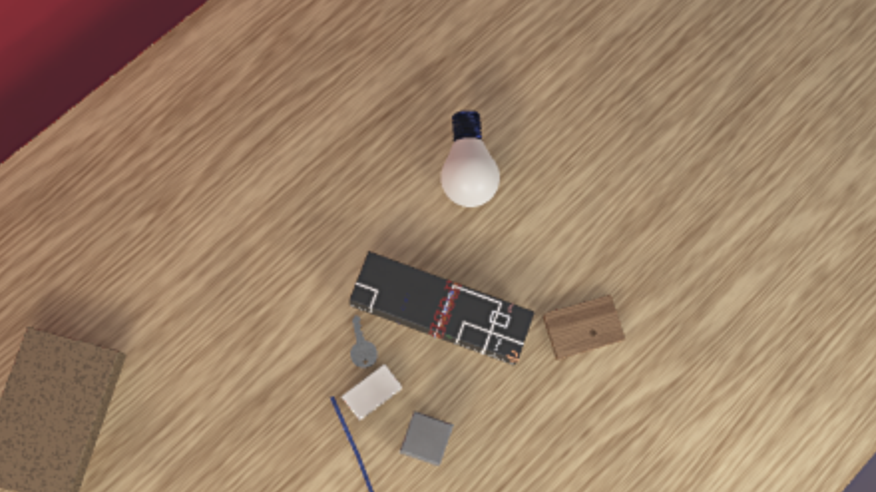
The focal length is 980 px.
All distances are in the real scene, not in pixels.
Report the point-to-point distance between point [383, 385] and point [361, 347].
3.9 cm.

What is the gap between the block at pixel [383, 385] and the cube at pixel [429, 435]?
2.2 cm.

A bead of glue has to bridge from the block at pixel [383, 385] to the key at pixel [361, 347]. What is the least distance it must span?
0.7 cm.

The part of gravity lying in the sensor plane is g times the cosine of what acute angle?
75 degrees.

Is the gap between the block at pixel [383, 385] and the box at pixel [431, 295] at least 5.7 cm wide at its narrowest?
No.

